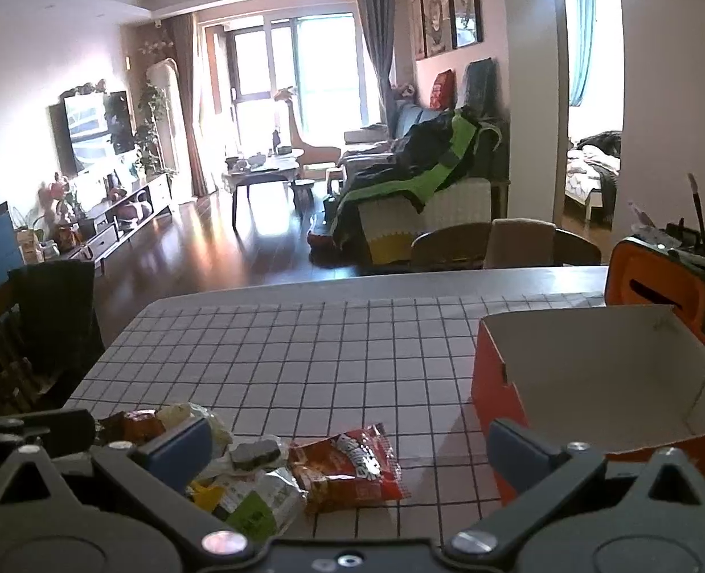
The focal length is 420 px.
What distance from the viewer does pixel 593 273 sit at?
0.752m

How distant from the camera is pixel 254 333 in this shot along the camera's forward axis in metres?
0.657

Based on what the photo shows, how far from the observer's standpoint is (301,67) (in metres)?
4.393

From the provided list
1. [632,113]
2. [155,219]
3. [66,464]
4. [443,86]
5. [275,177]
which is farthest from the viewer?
[155,219]

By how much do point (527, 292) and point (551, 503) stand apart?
703mm

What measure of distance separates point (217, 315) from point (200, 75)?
4.597 metres

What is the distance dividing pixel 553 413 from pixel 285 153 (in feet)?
13.099

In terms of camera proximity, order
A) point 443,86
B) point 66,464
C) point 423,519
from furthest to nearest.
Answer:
point 443,86, point 423,519, point 66,464

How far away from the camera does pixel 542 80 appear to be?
192.0 cm

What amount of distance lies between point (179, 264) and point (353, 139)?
2.531 metres

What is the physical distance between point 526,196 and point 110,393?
2.233 metres

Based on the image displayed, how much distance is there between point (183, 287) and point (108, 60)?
8.875ft

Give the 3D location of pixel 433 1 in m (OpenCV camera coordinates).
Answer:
(0.672, -2.415, 2.951)

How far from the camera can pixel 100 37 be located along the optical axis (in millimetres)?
3083

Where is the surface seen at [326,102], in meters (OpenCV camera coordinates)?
(-0.303, -2.122, 4.578)

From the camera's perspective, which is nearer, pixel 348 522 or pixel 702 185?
pixel 348 522

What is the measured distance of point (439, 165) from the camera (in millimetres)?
1998

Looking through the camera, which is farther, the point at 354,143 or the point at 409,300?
the point at 354,143

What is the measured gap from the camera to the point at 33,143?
2382mm

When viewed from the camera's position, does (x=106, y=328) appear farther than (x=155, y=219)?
No

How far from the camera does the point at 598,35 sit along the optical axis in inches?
112.03

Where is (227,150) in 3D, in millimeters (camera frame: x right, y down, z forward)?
(-1424, -1577, 4557)

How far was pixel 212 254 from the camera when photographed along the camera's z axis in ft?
10.426
